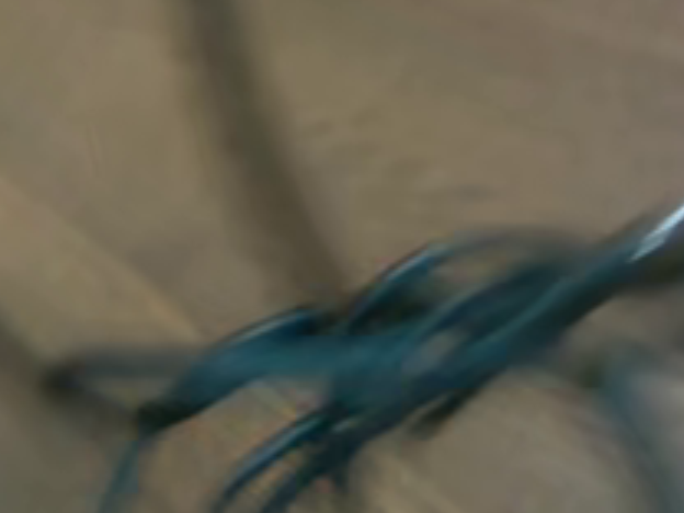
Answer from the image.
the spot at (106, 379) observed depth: 20.2 inches.
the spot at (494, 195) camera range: 19.7 inches.
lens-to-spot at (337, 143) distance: 21.7 inches.
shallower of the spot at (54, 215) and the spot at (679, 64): The spot at (679, 64).
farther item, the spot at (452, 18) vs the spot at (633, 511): The spot at (452, 18).
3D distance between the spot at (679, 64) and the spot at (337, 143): 5.9 inches.
